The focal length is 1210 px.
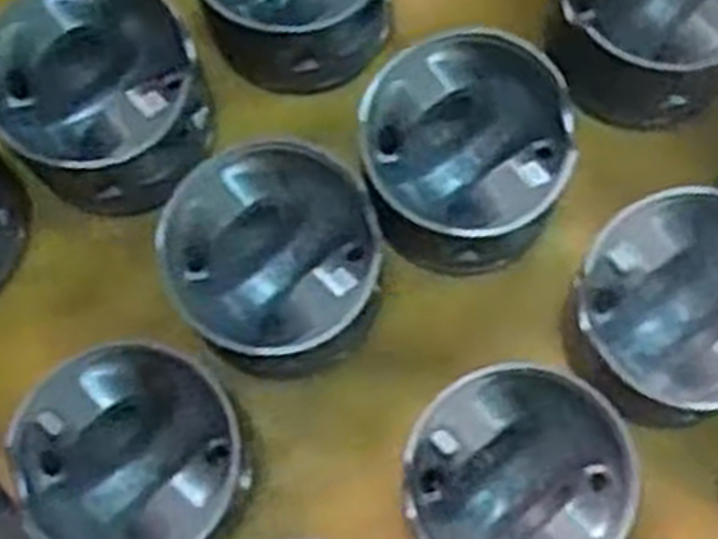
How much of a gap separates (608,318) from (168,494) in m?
0.19

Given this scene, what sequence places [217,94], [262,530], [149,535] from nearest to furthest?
[149,535] < [262,530] < [217,94]

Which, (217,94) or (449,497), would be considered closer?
(449,497)

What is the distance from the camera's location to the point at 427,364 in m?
0.55

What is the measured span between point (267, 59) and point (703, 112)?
21.0 centimetres

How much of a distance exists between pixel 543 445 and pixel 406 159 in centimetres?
13.9

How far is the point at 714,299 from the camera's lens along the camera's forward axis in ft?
1.72

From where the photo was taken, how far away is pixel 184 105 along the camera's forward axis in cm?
51.6

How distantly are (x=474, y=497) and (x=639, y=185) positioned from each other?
0.546ft

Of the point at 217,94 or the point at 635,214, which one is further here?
the point at 217,94

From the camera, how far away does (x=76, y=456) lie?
508 mm

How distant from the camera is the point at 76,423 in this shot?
487mm

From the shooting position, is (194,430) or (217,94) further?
(217,94)

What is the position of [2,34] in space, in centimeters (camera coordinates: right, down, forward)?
(-15.1, -10.0, 52.3)

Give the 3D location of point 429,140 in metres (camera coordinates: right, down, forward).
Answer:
(0.031, -0.058, 0.540)

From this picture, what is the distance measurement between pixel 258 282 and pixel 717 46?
8.67 inches

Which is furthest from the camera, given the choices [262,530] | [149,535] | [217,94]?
[217,94]

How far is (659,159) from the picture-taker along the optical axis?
0.56 m

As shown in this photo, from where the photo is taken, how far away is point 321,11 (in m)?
0.53

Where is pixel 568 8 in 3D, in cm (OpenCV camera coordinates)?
(9.0, -11.2, 51.7)

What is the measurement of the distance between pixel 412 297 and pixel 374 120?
0.299 feet

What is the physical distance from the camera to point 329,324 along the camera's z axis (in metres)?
0.49

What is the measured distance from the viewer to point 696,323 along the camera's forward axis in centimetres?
52.2
